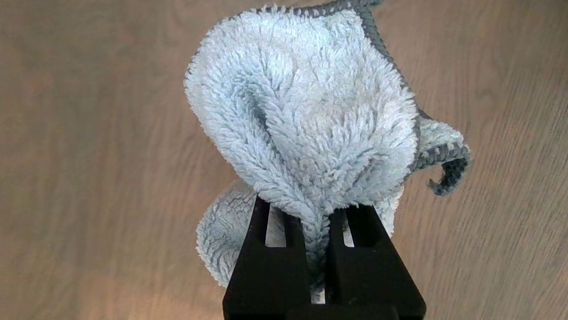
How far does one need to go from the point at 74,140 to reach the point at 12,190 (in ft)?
0.266

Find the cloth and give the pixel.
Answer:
(308,114)

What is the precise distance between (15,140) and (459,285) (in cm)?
48.0

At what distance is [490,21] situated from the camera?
0.323 m

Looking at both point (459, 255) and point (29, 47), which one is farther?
point (459, 255)

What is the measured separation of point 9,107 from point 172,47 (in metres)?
0.163

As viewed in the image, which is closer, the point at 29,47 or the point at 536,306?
the point at 29,47

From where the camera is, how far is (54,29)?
0.282 metres

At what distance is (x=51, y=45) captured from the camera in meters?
0.284

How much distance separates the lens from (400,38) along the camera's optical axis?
12.56 inches

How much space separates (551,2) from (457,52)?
107mm

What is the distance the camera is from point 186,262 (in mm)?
340

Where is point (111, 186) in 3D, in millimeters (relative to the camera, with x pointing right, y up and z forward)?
(-168, -26, 312)

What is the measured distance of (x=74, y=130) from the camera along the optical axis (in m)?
0.302

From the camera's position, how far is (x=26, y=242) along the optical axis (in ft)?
1.029

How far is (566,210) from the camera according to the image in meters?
0.358

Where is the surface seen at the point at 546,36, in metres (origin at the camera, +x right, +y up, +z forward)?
(0.264, 0.124, 0.331)
